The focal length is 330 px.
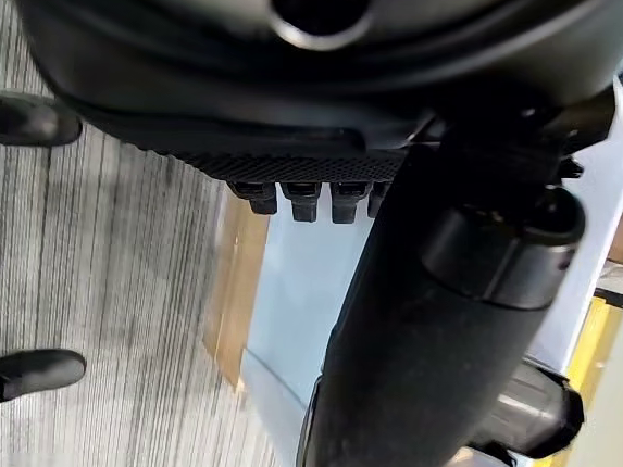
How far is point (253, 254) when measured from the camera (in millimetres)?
518

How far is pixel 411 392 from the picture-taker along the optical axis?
2.52 inches

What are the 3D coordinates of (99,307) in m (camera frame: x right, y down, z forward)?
(-0.346, 0.123, 0.565)

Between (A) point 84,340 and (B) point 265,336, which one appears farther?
(A) point 84,340

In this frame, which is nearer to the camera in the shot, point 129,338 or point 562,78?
point 562,78

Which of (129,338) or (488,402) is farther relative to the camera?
(129,338)

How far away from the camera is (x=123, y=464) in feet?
2.114

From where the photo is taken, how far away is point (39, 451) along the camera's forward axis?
0.570m

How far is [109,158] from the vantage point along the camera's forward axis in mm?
520

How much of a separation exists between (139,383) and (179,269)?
0.743ft

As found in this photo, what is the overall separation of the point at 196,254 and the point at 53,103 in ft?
0.955

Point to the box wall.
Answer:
[295, 293]

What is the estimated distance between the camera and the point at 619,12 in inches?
1.50

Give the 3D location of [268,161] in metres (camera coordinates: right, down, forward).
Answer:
(-0.011, -0.019, 0.086)

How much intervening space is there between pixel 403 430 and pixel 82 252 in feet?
1.959

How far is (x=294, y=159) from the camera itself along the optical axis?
80 mm

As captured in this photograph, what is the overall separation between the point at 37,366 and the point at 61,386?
5.1 centimetres

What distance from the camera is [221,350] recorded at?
1.922ft
